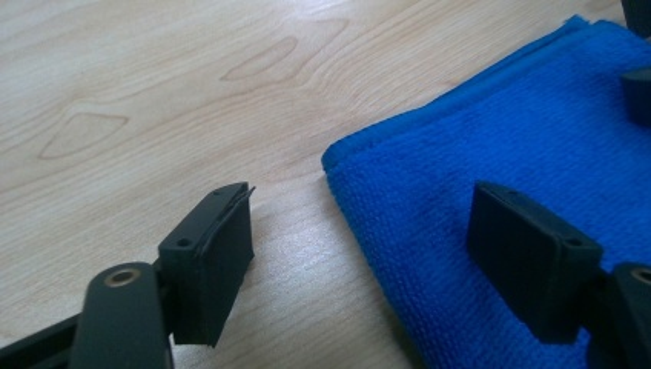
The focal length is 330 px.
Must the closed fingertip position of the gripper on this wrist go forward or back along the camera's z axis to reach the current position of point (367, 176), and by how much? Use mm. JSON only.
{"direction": "back", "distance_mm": 20}

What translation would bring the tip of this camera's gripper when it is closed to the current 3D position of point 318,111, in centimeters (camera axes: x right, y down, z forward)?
(-1.2, -3.6, 1.6)

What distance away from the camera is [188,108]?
0.13m

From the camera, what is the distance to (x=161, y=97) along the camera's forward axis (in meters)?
0.13

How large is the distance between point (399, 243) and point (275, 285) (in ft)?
0.14

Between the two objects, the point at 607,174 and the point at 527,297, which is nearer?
the point at 527,297

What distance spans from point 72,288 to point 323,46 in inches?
4.91

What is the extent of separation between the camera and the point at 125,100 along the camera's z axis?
0.414 ft

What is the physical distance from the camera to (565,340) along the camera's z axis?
0.222ft

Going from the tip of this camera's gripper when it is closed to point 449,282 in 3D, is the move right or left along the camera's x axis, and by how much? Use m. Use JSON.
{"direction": "right", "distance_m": 0.023}

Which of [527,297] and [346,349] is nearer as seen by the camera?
[527,297]

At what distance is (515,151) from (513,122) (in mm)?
12

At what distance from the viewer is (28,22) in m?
0.14

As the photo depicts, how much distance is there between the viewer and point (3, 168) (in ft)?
0.37

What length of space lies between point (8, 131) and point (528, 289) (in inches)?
6.66

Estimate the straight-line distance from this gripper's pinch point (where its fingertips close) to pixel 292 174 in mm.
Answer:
25

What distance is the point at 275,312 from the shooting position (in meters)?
0.10

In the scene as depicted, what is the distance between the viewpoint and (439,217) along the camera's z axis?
9.5 cm

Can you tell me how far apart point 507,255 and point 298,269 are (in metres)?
0.06

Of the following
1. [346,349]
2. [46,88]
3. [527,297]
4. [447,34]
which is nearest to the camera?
[527,297]

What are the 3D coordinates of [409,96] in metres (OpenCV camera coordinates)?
(0.034, -0.036, 0.135)

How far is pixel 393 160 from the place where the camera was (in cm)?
9.7

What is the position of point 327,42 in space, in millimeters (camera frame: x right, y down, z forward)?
(1, -61, 143)

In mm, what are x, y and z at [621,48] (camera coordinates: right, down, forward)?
(108, -50, 122)

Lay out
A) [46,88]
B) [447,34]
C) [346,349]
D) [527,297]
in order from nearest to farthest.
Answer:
[527,297] < [346,349] < [46,88] < [447,34]

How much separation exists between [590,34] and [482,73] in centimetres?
4.0

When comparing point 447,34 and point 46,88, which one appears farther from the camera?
point 447,34
